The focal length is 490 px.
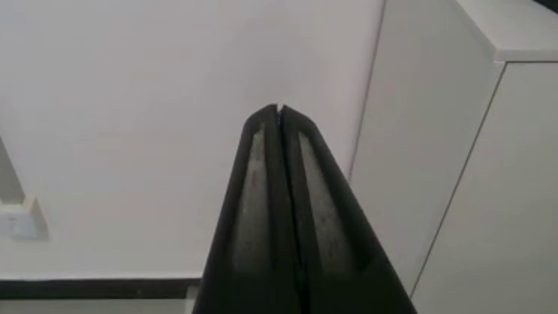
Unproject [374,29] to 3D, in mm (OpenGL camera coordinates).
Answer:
(101, 138, -529)

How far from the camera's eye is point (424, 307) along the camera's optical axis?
482 mm

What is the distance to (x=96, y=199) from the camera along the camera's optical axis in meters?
0.659

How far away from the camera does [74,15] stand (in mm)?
481

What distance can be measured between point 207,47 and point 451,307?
0.363m

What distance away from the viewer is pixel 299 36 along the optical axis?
20.79 inches

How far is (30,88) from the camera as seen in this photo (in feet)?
1.746

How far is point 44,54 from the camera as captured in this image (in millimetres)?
506

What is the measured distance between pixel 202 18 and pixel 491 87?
304 mm

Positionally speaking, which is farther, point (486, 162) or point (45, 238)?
point (45, 238)

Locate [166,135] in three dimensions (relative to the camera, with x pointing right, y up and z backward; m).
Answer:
(-0.142, 0.027, -0.596)

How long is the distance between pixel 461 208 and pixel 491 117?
8.8cm

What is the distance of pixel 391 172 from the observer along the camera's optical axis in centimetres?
50.6

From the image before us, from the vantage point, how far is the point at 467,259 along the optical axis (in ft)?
1.412

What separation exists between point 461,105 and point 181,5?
0.293 metres

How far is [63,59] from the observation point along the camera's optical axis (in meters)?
0.513

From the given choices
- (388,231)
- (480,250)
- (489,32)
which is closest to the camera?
(489,32)

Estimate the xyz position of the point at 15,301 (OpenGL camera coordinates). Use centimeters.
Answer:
(-44.6, -24.4, -78.7)

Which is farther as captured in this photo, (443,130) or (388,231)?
(388,231)

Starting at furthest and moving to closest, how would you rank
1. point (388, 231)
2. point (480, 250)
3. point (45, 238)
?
point (45, 238), point (388, 231), point (480, 250)

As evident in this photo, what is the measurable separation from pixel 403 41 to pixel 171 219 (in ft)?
1.360

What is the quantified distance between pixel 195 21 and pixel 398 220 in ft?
0.948
